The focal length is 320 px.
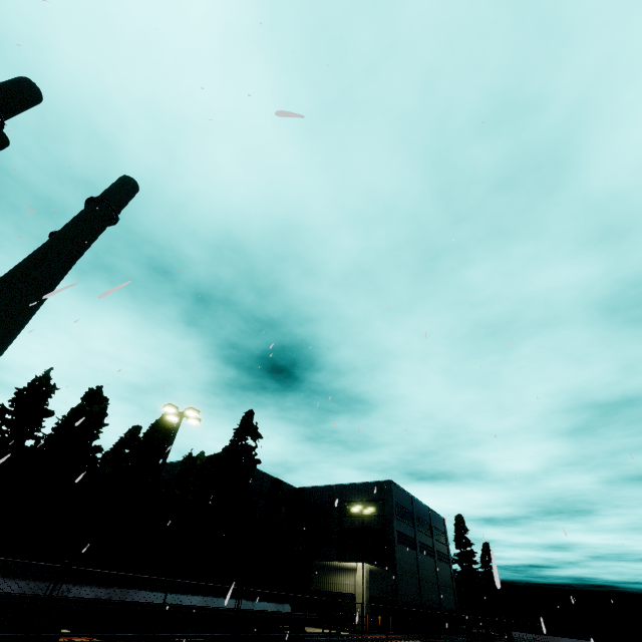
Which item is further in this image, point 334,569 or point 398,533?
point 398,533

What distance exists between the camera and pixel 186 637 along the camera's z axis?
9.27 meters

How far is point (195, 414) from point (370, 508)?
23854 mm

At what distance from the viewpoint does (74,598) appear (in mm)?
7496

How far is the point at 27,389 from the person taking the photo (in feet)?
111

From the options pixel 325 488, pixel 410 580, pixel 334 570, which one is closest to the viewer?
pixel 334 570

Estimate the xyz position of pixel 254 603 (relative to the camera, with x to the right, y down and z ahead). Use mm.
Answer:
(-2369, 10027, 11398)

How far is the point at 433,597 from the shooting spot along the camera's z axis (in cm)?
4481

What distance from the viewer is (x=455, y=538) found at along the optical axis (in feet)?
232

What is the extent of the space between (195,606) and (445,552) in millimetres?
59883

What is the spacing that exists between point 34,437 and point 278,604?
3527cm

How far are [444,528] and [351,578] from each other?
3332 cm

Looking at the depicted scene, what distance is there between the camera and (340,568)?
33.7 m

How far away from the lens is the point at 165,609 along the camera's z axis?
29.3 ft

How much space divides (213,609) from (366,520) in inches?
1509

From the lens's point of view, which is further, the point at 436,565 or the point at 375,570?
the point at 436,565

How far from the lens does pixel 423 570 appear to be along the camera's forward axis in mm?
44688

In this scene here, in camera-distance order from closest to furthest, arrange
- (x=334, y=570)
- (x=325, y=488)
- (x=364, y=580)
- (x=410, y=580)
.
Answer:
1. (x=364, y=580)
2. (x=334, y=570)
3. (x=410, y=580)
4. (x=325, y=488)

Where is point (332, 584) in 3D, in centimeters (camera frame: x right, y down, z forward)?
(119, 2725, 3322)

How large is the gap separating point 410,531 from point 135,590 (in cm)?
4600

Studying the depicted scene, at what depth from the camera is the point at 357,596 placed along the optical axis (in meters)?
31.2

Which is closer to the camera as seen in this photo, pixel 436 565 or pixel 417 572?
pixel 417 572

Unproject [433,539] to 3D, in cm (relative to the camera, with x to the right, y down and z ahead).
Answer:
(1793, 3466, 5100)
